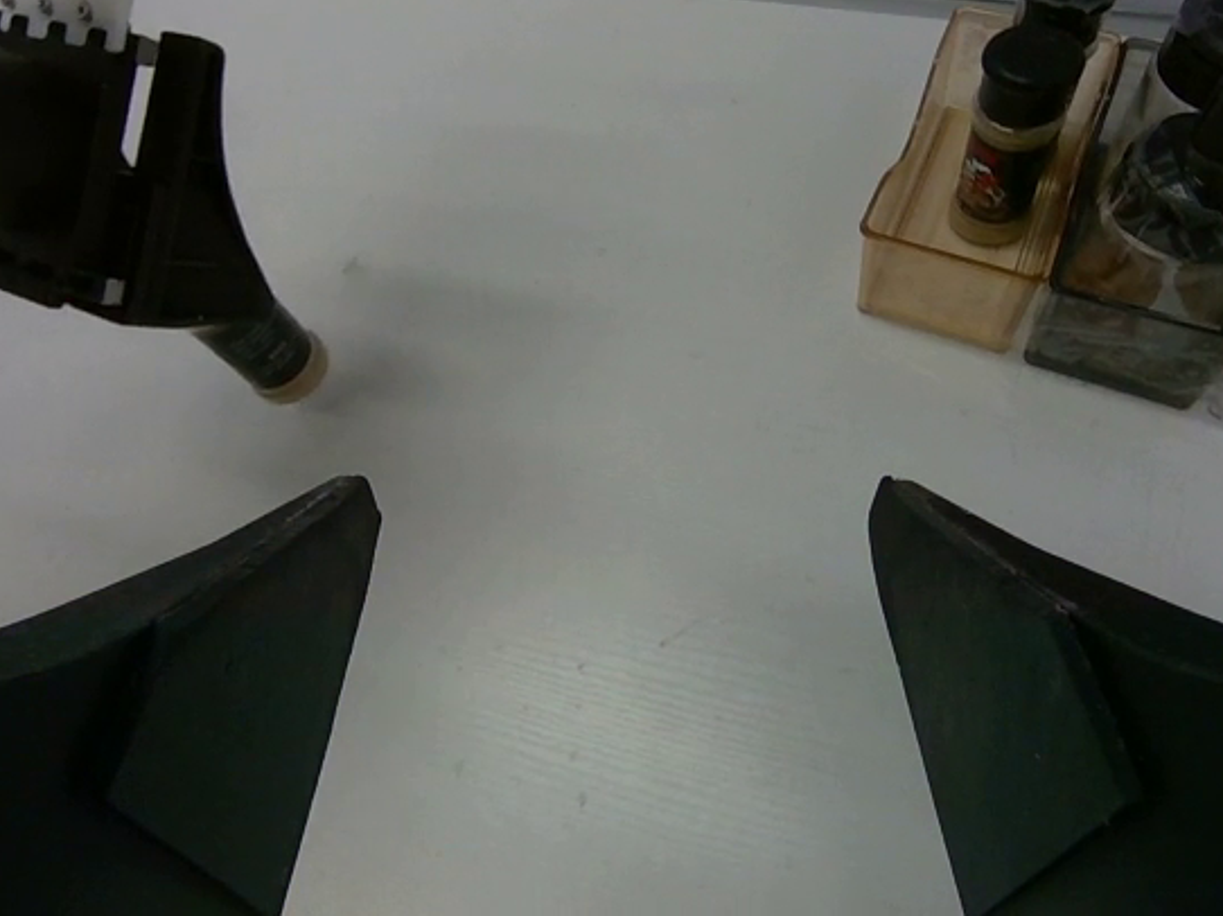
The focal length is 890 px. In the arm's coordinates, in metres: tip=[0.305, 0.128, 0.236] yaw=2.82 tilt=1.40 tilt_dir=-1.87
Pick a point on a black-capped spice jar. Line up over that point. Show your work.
Black-capped spice jar: at (1034, 64)
Where the gripper would land: (706, 735)
Offset right in the image ≈ 0.154 m
Offset up in the image ≈ 0.241 m
Image right, in the arm's axes = (cos(yaw), sin(yaw)) = (cos(2.82), sin(2.82)) = (-0.949, 0.316)
Image up, in the arm's axes = (-sin(yaw), cos(yaw)) = (-0.316, -0.949)
Move = offset right · image right + offset up · image up = 0.154 · (-0.949, 0.316) + 0.241 · (-0.316, -0.949) = (-0.222, -0.180) m
Target = tip + move = (0.305, 0.128) + (-0.222, -0.180) = (0.083, -0.052) m
Distance to move = √((-0.222)² + (-0.180)²) = 0.286 m
Lined up already (within 0.02 m)? 0.286 ≥ 0.02, so no
